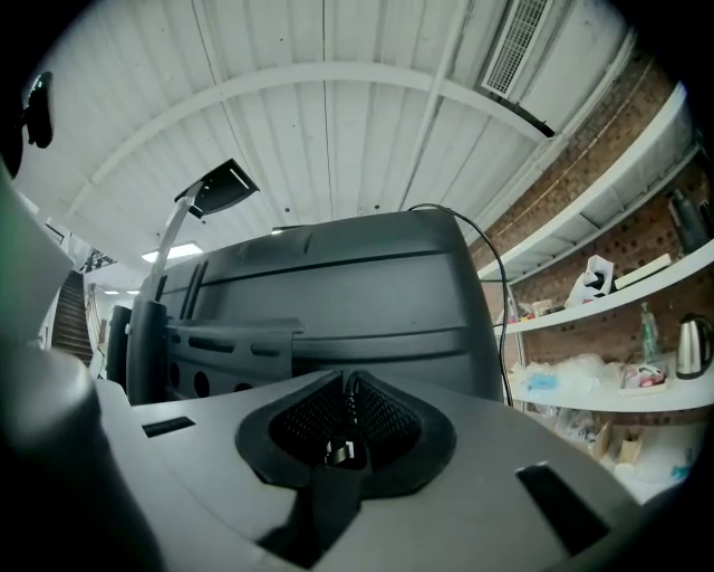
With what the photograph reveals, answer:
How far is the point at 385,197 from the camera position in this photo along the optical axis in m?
1.692

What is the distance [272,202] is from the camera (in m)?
1.669

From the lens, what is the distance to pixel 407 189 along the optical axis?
62.43 inches

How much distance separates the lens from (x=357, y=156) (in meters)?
1.240

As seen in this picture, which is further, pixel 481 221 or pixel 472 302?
pixel 481 221

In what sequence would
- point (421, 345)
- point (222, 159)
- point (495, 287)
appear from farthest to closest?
1. point (495, 287)
2. point (222, 159)
3. point (421, 345)

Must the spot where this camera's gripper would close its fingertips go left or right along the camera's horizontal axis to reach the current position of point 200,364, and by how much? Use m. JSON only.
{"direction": "left", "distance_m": 0.153}

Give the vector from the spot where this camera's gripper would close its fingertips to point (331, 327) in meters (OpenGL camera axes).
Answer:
(-0.019, 0.002, -0.111)

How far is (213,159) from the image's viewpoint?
3.373 ft

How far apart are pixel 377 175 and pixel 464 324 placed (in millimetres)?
1677

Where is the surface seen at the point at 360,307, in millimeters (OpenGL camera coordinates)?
(12, -25, -224)

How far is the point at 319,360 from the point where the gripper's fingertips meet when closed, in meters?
0.107

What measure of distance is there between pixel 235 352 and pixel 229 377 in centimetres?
2.5

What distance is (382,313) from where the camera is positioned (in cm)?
21.6

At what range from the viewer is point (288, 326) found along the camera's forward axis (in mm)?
135

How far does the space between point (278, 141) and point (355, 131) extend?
0.613m

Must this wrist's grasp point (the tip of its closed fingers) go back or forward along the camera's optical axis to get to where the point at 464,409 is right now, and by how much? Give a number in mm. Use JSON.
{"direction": "back", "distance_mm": 50}

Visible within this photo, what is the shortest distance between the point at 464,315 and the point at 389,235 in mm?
170

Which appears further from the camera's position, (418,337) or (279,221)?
(279,221)

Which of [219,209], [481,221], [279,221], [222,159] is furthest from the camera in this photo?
[279,221]

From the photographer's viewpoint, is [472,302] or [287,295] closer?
[472,302]

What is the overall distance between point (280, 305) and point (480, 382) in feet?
0.952

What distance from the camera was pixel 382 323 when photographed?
210 mm

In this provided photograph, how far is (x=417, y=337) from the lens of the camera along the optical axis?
195 mm

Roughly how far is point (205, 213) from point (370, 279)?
1.817 ft

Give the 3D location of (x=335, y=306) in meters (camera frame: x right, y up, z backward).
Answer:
(-0.023, -0.024, -0.231)

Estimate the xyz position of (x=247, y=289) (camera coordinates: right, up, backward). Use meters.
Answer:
(-0.184, -0.001, -0.272)
